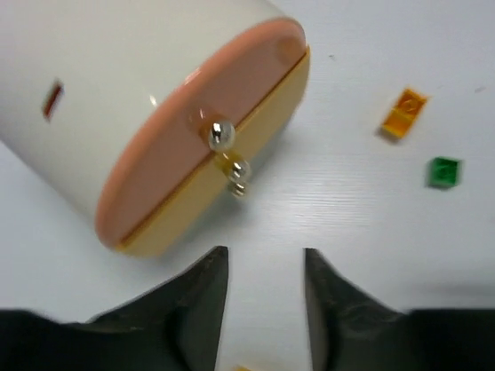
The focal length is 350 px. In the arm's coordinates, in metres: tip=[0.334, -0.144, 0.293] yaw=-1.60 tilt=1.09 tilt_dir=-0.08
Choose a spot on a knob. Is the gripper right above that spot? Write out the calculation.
Knob: at (220, 135)
Going straight down, the gripper lands at: (254, 277)
Error right in the image: about -0.026 m
Error up in the image: about 0.083 m
Image right, in the arm's axes = (cos(yaw), sin(yaw)) = (cos(-1.60), sin(-1.60)) = (-0.029, -1.000)
Image up, in the arm's axes = (-sin(yaw), cos(yaw)) = (1.000, -0.029)
Move = error right * image right + error up * image up = -0.026 * (-0.029, -1.000) + 0.083 * (1.000, -0.029) = (0.084, 0.024) m
Goal = tip + move = (0.334, -0.144) + (0.084, 0.024) = (0.418, -0.120) m
Distance to move = sqrt(0.084^2 + 0.024^2) = 0.087 m
Lined up (within 0.02 m)? 0.087 >= 0.02, so no
